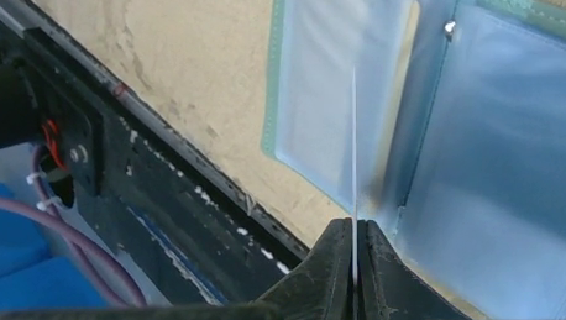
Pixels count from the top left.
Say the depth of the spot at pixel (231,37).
About 9.9 inches
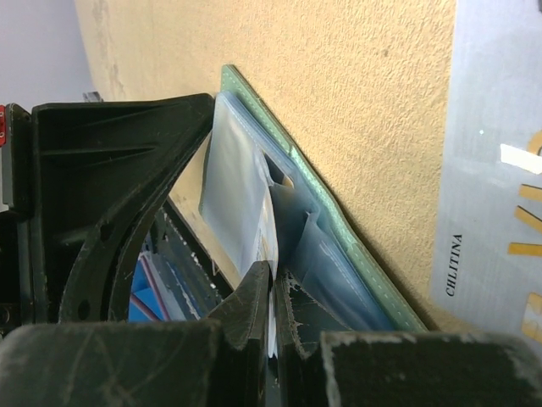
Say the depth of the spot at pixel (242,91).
About 6.2 inches
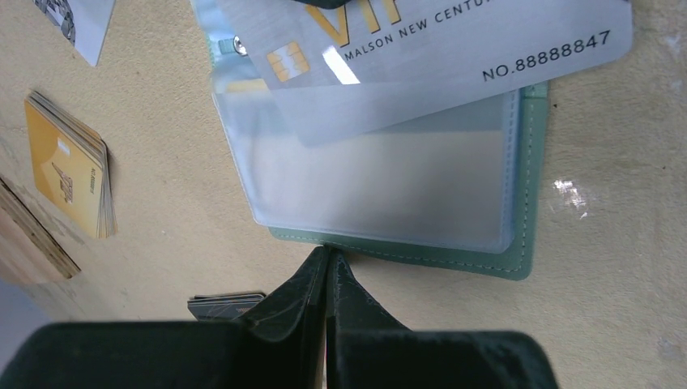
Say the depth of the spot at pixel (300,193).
About 5.0 inches
